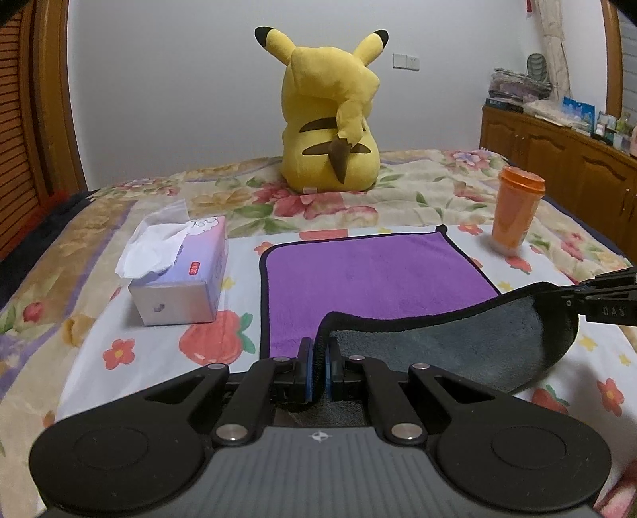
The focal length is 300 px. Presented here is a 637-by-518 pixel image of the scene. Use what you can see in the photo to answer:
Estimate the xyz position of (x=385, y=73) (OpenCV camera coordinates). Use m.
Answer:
(0.350, -1.127, 1.343)

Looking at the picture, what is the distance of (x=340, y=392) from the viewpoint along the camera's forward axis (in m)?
0.10

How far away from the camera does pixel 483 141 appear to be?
5.280 feet

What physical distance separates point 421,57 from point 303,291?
5.579ft

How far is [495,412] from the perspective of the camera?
0.06 m

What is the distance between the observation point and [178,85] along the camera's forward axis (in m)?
1.18

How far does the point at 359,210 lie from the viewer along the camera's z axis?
22.53 inches

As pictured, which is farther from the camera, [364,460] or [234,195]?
[234,195]

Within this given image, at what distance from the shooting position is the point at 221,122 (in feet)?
4.45

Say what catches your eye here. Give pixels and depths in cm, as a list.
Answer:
- purple towel [370, 275]: 35.9 cm
- tissue box [179, 270]: 27.4 cm
- wooden cabinet [557, 148]: 102.6 cm
- orange lidded cup [513, 211]: 37.3 cm
- yellow plush toy [330, 116]: 57.1 cm

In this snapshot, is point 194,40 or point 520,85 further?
point 520,85

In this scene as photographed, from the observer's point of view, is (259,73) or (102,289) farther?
(259,73)

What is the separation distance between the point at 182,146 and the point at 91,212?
3.382 feet

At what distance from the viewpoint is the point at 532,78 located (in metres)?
1.10

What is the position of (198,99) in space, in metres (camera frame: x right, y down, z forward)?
(-0.648, -0.925, 1.253)

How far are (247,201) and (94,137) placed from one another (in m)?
1.42

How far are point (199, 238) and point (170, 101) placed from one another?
141.7 cm

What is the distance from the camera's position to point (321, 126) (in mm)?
584
